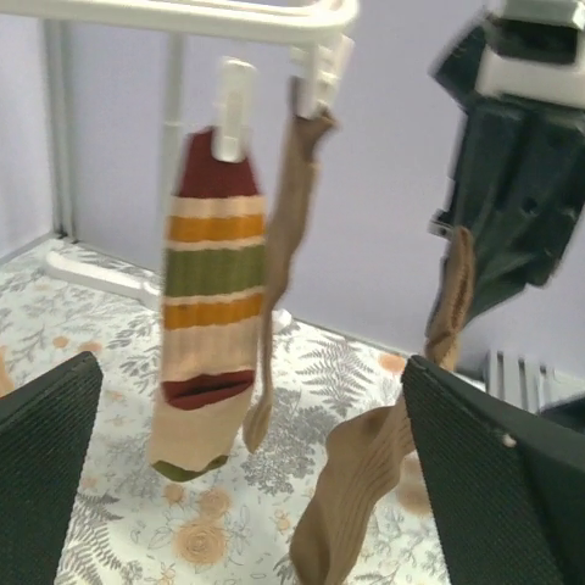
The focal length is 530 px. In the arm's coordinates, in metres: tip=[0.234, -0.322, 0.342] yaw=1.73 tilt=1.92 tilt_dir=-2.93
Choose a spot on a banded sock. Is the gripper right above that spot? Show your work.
Banded sock: pixel (211, 305)
Spot straight below the gripper: below the picture
Error right in the picture ≈ -0.019 m
Error up in the picture ≈ 0.174 m
Picture right, in the arm's axes = (cos(yaw), sin(yaw)) = (cos(1.73), sin(1.73)) = (-0.159, 0.987)
Picture up, in the arm's axes = (-sin(yaw), cos(yaw)) = (-0.987, -0.159)
Move = error right * picture right + error up * picture up = -0.019 * (-0.159, 0.987) + 0.174 * (-0.987, -0.159) = (-0.169, -0.046) m
Goal = tip + move = (0.234, -0.322) + (-0.169, -0.046) = (0.065, -0.368) m
Distance to move = sqrt((-0.169)^2 + (-0.046)^2) = 0.175 m
Lined up (within 0.02 m)? 0.175 >= 0.02, so no
